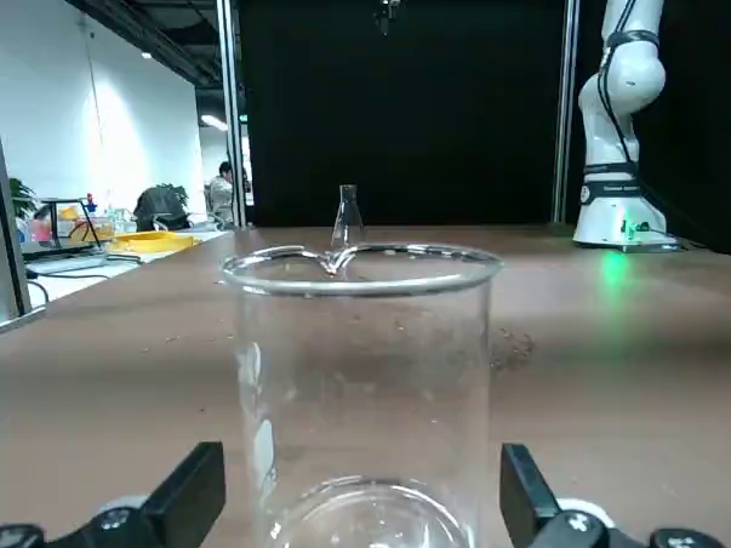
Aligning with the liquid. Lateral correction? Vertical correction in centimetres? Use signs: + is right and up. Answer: [-0.3, -3.3]
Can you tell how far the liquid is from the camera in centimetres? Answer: 16.6
